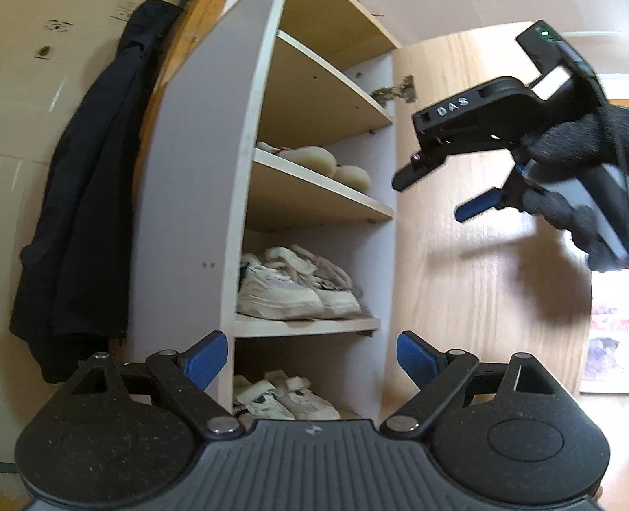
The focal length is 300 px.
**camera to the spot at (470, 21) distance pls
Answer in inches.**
46.8

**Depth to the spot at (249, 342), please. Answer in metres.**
0.639

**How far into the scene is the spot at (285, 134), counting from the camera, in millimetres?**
526

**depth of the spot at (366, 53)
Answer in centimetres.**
49.4

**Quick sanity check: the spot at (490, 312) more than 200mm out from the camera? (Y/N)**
Y

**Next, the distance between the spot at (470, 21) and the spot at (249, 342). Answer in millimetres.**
1932

